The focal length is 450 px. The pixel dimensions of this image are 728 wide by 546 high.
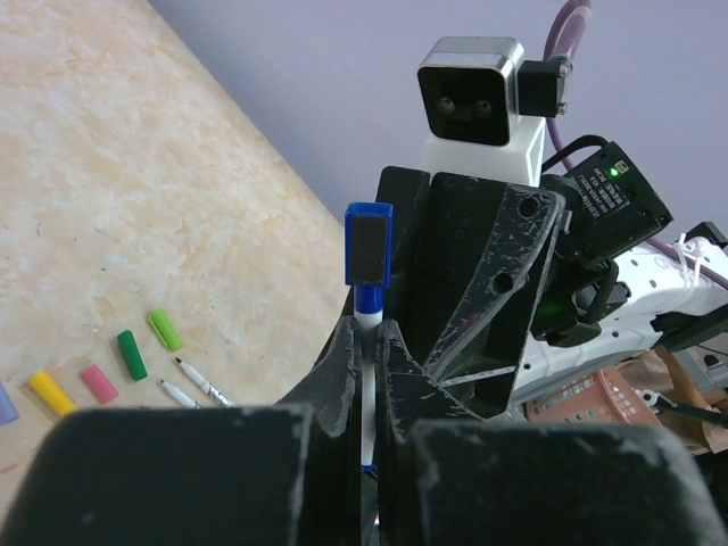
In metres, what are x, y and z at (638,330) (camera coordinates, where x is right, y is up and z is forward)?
(0.286, -0.060, 0.468)

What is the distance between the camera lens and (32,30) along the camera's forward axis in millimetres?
481

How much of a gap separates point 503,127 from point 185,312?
0.36 m

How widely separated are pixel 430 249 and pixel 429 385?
0.412 feet

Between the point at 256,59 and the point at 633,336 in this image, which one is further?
the point at 256,59

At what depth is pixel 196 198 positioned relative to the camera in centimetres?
53.4

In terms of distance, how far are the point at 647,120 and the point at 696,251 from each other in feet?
0.99

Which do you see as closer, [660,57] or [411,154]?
[660,57]

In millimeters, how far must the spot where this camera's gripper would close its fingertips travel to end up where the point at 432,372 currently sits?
31

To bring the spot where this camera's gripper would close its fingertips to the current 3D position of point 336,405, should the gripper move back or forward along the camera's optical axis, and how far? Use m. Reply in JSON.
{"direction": "back", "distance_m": 0.069}

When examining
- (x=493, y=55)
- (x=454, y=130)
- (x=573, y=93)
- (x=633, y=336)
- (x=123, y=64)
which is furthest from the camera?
(x=573, y=93)

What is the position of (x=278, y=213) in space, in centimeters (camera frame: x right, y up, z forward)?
(-13.3, 8.8, 64.5)

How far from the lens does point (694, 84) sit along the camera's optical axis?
0.59 meters

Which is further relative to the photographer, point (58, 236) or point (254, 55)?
point (254, 55)

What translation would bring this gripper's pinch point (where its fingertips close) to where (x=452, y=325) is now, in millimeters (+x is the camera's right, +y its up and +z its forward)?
(30, -1, 20)

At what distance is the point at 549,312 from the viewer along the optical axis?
305 millimetres

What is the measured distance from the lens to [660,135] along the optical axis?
624 mm

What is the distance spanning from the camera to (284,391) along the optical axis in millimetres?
479

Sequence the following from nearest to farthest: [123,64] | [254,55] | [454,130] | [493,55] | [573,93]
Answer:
1. [493,55]
2. [454,130]
3. [123,64]
4. [573,93]
5. [254,55]

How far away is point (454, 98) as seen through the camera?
0.19 meters

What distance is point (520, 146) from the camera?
7.69 inches

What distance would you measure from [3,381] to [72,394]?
42 mm

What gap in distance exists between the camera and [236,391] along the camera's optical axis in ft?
1.42

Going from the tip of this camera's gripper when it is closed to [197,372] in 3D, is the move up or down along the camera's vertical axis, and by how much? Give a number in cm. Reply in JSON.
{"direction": "down", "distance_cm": 7.1}

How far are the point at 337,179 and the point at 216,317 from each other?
0.40m

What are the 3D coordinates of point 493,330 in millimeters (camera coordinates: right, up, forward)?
(55, -25, 198)

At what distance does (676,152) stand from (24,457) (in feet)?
2.63
